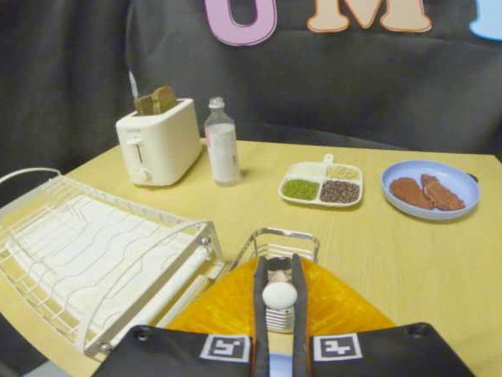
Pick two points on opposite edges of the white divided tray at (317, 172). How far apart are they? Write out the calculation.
Real span ≈ 15.6 cm
Opposite edges: (285, 175), (362, 184)
Apparent span = √((362 - 285)² + (184 - 175)²) = 78 px
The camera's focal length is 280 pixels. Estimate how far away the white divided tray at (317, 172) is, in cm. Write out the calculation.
Distance from the camera = focal length · real span / apparent span = 280 · 15.6 / 78 = 56.0 cm
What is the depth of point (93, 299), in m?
0.26
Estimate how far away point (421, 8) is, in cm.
60.3
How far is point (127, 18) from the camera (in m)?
0.89
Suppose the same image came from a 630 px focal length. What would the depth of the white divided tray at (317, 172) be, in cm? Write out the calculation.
Distance from the camera = focal length · real span / apparent span = 630 · 15.6 / 78 = 126.0 cm
